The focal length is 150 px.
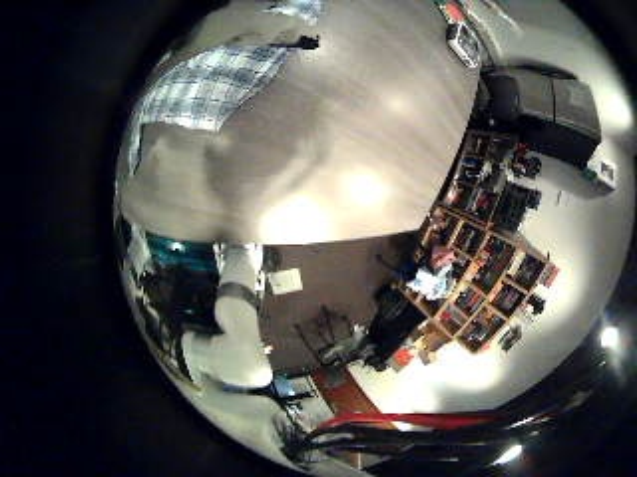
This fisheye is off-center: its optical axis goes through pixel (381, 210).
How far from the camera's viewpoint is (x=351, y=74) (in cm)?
22.8

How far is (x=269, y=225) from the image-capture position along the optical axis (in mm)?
254

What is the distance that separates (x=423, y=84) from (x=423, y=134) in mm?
145

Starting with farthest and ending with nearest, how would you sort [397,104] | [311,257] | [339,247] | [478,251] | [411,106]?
[478,251] > [339,247] > [311,257] > [411,106] > [397,104]

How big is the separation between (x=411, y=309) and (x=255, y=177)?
2577 mm

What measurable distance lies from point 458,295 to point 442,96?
210.6 cm

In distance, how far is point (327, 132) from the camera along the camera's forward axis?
25.6 centimetres

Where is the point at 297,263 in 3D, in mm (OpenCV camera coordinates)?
(-733, 464, 1151)

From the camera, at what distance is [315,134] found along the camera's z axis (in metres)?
0.245

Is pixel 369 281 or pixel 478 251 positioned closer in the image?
pixel 478 251

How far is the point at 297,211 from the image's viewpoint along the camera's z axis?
281 mm

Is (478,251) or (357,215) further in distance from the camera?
(478,251)

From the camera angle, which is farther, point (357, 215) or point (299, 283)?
point (299, 283)

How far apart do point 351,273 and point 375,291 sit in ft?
2.180

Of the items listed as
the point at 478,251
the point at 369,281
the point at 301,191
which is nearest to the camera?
the point at 301,191

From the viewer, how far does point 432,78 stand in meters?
0.333

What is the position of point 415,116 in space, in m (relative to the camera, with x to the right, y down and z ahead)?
(0.089, -0.252, 0.354)

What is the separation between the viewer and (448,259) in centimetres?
133.5

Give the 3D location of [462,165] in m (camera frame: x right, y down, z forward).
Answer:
(1.145, -0.625, 1.908)

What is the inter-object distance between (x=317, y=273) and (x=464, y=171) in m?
2.210

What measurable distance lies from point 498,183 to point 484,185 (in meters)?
0.201

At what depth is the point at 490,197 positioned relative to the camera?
169.1 cm

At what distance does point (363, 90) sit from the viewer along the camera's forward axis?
0.257 m
